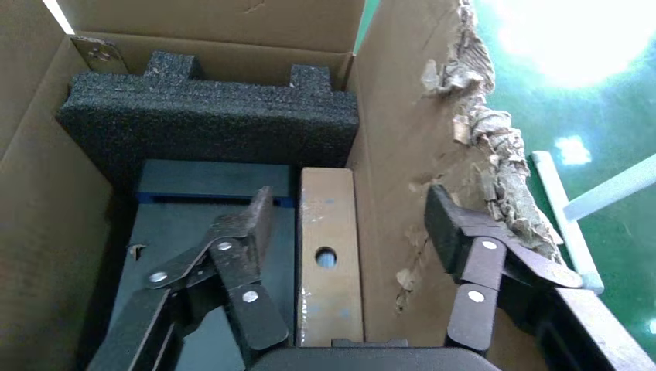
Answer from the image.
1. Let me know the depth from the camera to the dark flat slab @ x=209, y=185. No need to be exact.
35 cm
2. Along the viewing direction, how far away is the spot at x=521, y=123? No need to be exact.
144 cm
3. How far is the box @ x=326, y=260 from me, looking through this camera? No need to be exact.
31 cm
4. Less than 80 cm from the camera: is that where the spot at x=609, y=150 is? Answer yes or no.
no
